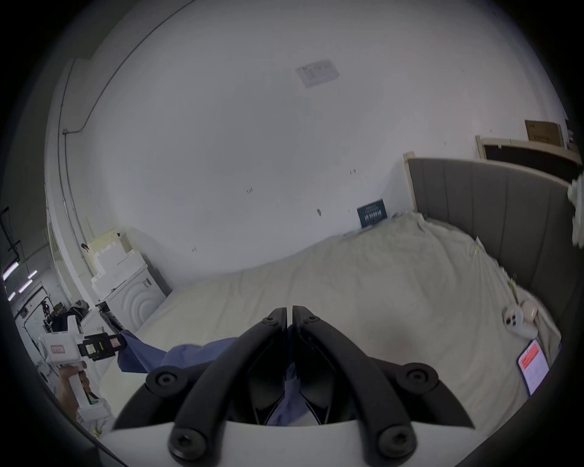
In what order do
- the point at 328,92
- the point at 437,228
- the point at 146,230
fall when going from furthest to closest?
1. the point at 146,230
2. the point at 328,92
3. the point at 437,228

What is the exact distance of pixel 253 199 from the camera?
1046mm

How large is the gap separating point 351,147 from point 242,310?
1.034 m

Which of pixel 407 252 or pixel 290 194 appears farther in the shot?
pixel 290 194

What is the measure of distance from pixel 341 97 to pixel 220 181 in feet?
2.987

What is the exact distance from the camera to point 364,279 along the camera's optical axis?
59.1 cm

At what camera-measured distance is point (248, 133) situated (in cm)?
89.4

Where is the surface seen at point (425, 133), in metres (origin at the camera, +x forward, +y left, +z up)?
(0.771, -0.862, 0.646)

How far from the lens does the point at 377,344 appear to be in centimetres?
35.1

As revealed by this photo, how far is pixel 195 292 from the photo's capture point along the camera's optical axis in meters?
1.111

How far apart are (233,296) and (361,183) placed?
980mm

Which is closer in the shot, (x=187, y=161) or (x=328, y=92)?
(x=328, y=92)

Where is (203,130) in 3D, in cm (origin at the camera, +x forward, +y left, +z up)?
(89.4, 57.2, 67.1)

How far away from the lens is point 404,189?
0.928 metres

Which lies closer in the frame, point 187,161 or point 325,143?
point 325,143

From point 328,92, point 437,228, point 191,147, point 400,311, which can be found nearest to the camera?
point 400,311

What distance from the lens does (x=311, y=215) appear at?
105.0 centimetres

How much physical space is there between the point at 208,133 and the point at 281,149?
0.495m

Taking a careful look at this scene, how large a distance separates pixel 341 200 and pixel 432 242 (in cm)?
57.9

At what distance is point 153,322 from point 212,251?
73.0 centimetres

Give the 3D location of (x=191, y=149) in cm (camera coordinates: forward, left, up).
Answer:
(94.5, 68.1, 56.8)

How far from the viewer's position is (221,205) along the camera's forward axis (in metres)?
1.078

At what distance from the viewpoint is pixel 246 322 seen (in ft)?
2.100
